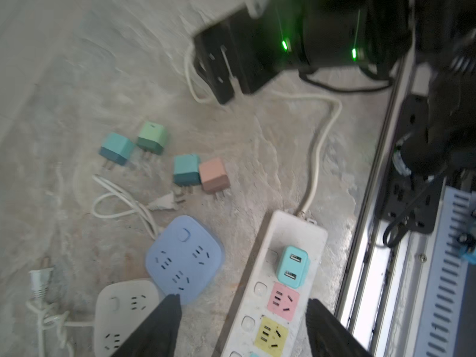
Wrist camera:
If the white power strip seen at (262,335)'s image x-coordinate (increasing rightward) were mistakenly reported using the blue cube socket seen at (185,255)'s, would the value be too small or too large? too small
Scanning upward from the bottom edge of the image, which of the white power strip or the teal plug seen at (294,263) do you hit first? the white power strip
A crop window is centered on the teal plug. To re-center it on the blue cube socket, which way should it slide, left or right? left
